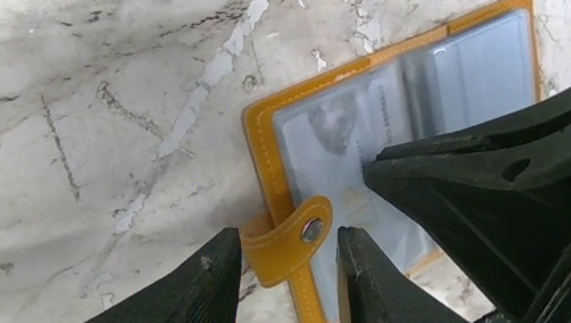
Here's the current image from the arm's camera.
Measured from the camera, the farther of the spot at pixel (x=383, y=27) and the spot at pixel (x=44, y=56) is the spot at pixel (x=383, y=27).
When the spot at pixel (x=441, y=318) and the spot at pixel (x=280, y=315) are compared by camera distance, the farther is the spot at pixel (x=280, y=315).
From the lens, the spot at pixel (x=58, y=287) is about 17.8 cm away.
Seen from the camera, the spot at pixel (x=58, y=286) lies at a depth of 17.8 cm.
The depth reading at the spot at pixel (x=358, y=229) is 14.1 cm.
